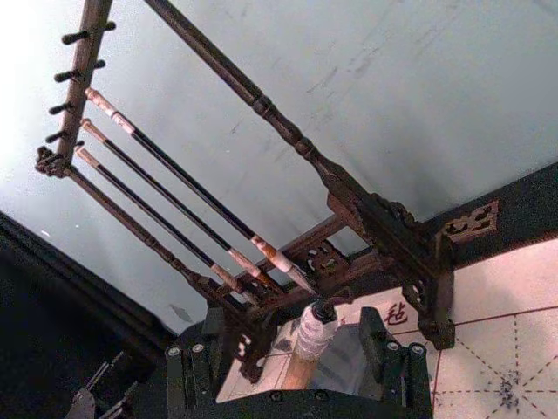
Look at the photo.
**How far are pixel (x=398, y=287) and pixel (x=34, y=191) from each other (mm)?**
~808 millimeters

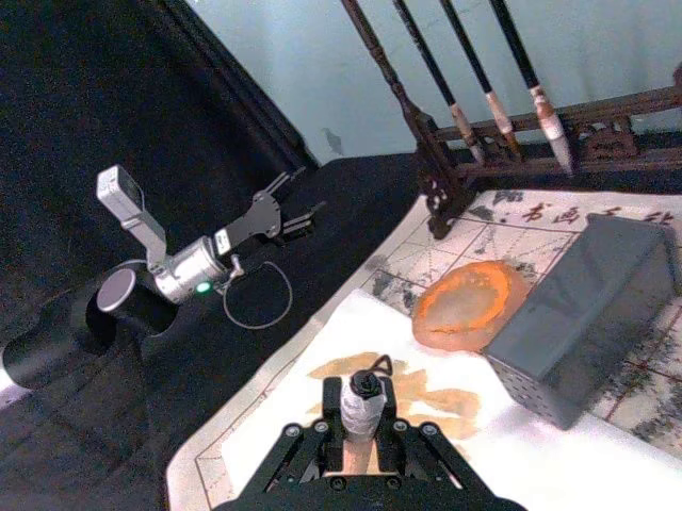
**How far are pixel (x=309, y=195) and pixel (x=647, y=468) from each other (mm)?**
~781 millimeters

